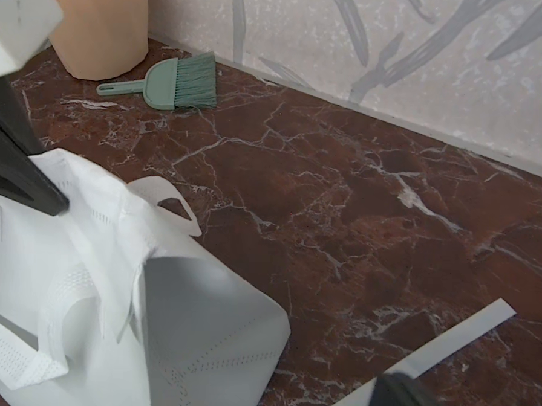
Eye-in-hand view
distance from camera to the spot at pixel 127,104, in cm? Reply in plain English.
The camera sees the spot at pixel 127,104 at a depth of 59.3 centimeters.
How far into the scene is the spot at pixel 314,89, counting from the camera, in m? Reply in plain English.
From the viewpoint of this photo, the spot at pixel 314,89 is 0.647 meters away.
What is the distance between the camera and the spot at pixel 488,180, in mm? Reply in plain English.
The camera sees the spot at pixel 488,180 at a depth of 517 millimeters.
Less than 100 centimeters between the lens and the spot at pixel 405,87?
yep
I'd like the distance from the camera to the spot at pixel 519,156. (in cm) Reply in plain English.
The spot at pixel 519,156 has a depth from the camera of 56.1 centimeters.
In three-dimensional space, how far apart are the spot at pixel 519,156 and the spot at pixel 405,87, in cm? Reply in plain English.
From the spot at pixel 519,156 to the spot at pixel 405,87 it is 14.5 centimeters.
